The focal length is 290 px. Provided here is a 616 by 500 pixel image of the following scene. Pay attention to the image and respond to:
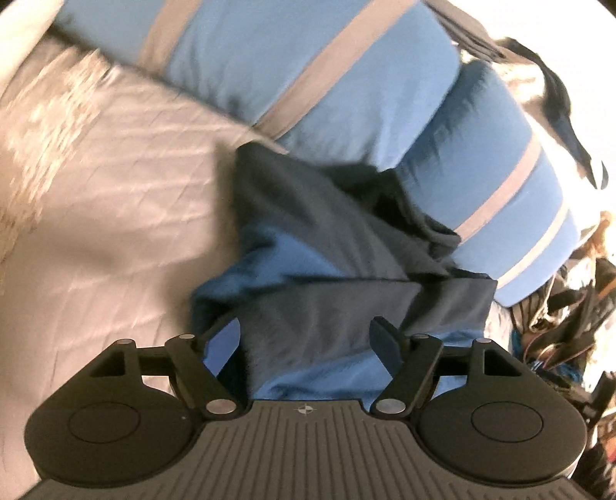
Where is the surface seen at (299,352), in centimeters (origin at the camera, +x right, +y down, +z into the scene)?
(-0.6, 7.8, 21.6)

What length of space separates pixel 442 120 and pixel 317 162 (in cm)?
21.3

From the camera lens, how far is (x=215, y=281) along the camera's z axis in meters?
0.232

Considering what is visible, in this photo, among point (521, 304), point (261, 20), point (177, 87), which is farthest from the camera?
point (521, 304)

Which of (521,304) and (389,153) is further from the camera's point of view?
(521,304)

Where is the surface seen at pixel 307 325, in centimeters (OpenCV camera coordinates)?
(0.1, 5.9, 22.8)

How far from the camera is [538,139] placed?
14.68 inches

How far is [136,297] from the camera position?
19.9 centimetres

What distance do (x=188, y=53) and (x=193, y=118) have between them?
0.285ft

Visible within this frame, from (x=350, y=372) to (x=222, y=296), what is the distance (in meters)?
0.133

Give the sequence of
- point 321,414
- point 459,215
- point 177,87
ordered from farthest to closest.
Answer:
point 459,215
point 177,87
point 321,414

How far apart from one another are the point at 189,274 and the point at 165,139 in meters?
0.162

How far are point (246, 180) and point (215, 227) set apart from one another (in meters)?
0.058

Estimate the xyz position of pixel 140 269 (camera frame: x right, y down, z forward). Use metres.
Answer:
(-0.140, 0.012, 0.210)

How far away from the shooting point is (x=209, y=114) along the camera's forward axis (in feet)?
1.068

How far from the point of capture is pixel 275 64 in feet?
0.901

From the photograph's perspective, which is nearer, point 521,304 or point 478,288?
point 478,288

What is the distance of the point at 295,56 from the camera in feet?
0.887

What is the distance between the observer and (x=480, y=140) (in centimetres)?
37.2

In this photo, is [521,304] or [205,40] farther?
[521,304]

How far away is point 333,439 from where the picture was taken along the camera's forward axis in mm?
49

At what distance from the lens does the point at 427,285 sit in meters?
0.394
